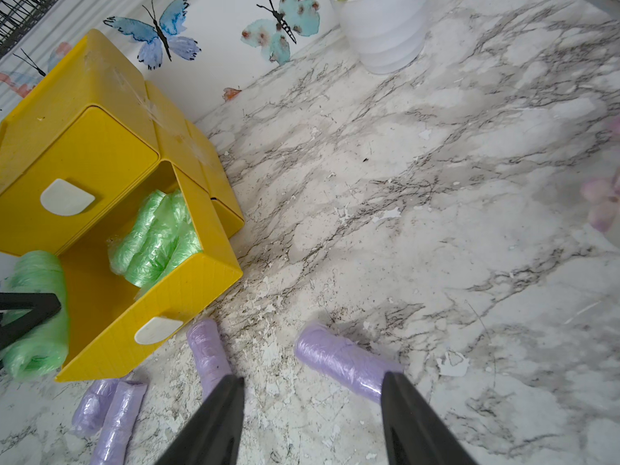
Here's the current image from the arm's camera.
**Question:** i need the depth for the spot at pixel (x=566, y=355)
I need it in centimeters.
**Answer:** Around 21.9 cm.

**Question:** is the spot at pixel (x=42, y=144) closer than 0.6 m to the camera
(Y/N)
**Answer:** Y.

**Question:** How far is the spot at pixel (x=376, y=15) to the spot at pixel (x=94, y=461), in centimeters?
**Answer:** Around 60.1 cm.

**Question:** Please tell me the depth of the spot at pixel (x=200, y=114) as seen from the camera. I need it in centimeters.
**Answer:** Around 59.8 cm.

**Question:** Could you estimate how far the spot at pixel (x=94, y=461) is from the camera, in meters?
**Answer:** Around 0.327 m.

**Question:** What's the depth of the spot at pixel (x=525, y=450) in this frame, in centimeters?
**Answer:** Around 20.8 cm.

